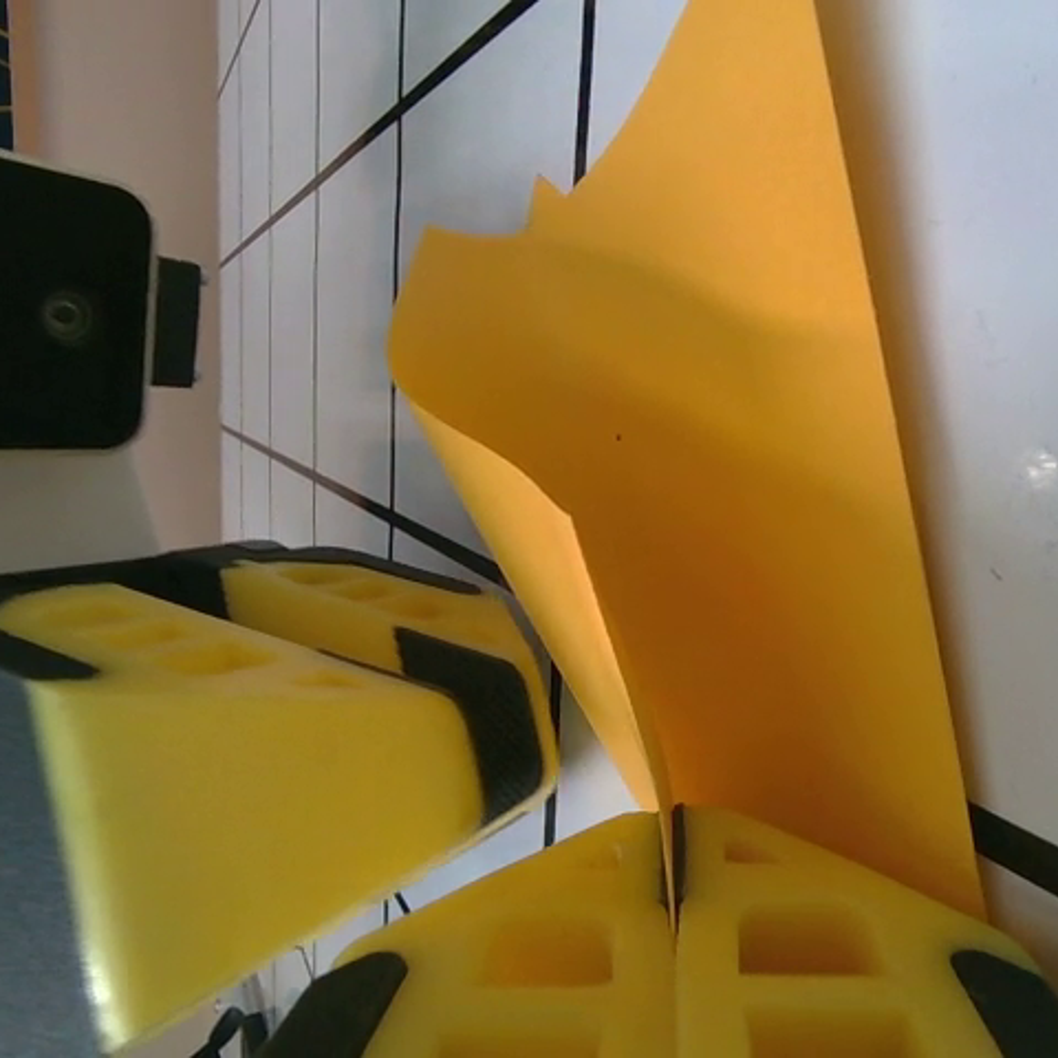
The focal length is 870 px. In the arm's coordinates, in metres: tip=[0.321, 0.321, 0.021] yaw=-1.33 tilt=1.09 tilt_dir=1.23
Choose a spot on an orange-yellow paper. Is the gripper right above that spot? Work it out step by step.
Orange-yellow paper: at (644, 380)
Where the gripper would land: (762, 840)
Offset right in the picture ≈ -0.011 m
Offset up in the picture ≈ 0.055 m
Picture right, in the arm's axes = (cos(yaw), sin(yaw)) = (cos(-1.33), sin(-1.33)) = (0.238, -0.971)
Picture up, in the arm's axes = (-sin(yaw), cos(yaw)) = (0.971, 0.238)
Move = offset right × picture right + offset up × picture up = -0.011 × (0.238, -0.971) + 0.055 × (0.971, 0.238) = (0.051, 0.024) m
Target = tip + move = (0.321, 0.321) + (0.051, 0.024) = (0.372, 0.345) m
Distance to move = √(0.051² + 0.024²) = 0.056 m
Lined up (within 0.02 m)? 0.056 ≥ 0.02, so no
